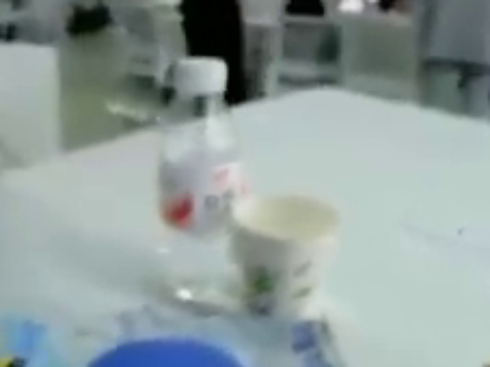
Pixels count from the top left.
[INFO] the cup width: 0.063 meters
